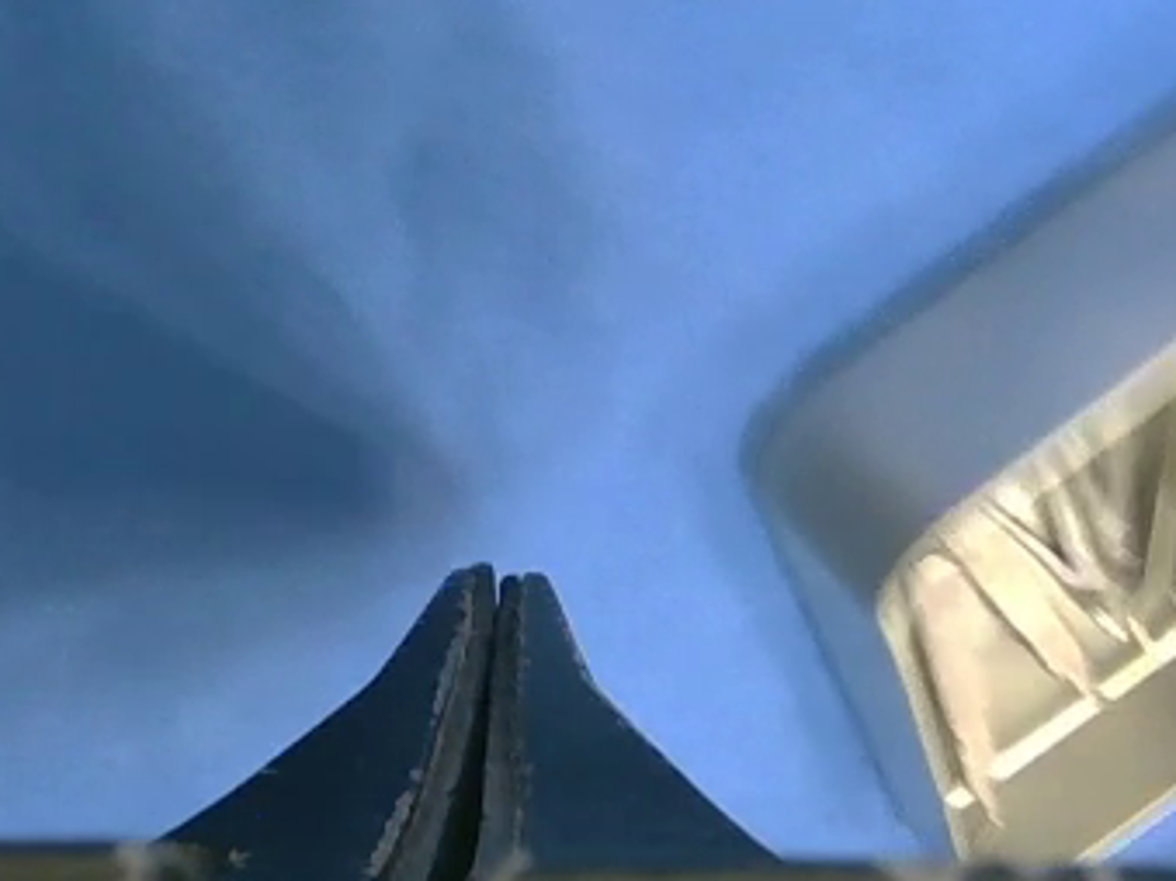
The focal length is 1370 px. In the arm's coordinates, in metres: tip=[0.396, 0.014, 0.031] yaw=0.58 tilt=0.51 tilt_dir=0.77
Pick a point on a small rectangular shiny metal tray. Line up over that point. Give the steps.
Small rectangular shiny metal tray: at (1021, 563)
Where the gripper would land: (454, 510)
Error right in the picture ≈ 0.107 m
Error up in the picture ≈ -0.072 m
Picture right, in the arm's axes = (cos(yaw), sin(yaw)) = (cos(0.58), sin(0.58)) = (0.836, 0.548)
Picture up, in the arm's axes = (-sin(yaw), cos(yaw)) = (-0.548, 0.836)
Move = error right × picture right + error up × picture up = 0.107 × (0.836, 0.548) + (-0.072) × (-0.548, 0.836) = (0.129, -0.002) m
Goal = tip + move = (0.396, 0.014) + (0.129, -0.002) = (0.525, 0.012) m
Length of the move = √(0.129² + (-0.002)²) = 0.129 m
Lined up before moving (within 0.02 m)? 0.129 ≥ 0.02, so no
